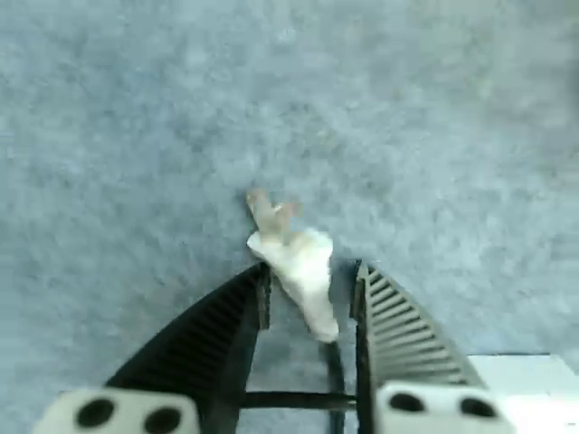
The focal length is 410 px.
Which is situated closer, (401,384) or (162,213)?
(401,384)

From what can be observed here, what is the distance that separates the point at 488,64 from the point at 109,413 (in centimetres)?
10.4

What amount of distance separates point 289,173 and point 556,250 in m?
0.075

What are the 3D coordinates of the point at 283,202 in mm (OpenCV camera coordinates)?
(-2, -4, 109)

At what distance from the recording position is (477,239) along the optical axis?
4.35 inches

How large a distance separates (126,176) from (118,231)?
0.018m

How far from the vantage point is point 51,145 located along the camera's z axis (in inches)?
4.18

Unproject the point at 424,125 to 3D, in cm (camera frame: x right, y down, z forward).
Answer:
(3.2, -2.2, 9.7)

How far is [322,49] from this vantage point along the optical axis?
91 mm

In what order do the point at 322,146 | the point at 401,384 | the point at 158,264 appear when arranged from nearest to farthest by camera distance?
the point at 401,384 < the point at 322,146 < the point at 158,264

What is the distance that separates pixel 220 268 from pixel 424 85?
74mm

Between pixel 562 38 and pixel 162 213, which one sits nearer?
pixel 562 38

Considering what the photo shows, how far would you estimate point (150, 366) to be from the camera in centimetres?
8.6

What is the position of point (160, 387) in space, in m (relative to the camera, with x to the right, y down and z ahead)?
(-0.026, 0.034, 0.081)

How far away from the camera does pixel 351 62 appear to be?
92 mm

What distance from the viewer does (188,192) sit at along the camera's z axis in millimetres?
110

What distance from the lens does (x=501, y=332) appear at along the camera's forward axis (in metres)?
0.125

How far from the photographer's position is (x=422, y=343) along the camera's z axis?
9.2 cm

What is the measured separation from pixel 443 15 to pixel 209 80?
5.3 centimetres

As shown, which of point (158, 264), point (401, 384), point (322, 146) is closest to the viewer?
point (401, 384)

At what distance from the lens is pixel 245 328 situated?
106 mm

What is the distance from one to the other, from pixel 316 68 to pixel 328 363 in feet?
0.307
